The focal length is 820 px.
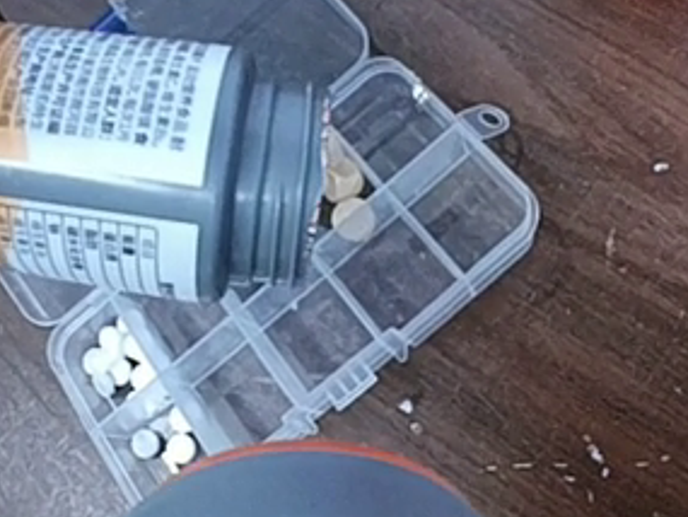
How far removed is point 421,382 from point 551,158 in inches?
2.69

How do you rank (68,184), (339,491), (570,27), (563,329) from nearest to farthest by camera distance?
1. (339,491)
2. (68,184)
3. (563,329)
4. (570,27)

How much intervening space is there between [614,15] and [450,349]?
105mm

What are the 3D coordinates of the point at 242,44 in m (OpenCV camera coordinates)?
(-0.032, -0.067, 0.250)

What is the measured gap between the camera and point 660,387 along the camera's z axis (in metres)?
0.190

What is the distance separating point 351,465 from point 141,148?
7.6 centimetres

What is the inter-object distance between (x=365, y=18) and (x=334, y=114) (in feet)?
0.133

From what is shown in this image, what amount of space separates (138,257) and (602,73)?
139mm

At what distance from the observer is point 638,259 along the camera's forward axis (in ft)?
0.654

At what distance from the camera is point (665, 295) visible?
0.195 metres

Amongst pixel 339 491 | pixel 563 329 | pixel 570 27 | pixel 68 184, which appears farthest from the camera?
pixel 570 27

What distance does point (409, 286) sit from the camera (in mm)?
210

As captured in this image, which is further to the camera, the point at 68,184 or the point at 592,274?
the point at 592,274

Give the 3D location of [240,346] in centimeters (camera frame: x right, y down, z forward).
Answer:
(-2.7, 2.3, 21.5)

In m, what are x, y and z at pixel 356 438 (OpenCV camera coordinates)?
(0.003, 0.046, 0.207)

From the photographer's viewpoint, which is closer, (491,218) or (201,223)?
(201,223)

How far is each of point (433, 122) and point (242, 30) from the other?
0.074 m

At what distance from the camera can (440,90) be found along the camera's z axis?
0.748ft

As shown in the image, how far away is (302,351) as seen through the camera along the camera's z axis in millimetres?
212

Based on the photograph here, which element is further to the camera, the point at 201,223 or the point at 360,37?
the point at 360,37

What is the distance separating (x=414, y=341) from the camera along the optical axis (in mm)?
202

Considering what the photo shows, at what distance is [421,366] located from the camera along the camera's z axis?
0.681 feet

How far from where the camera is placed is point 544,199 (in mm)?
211
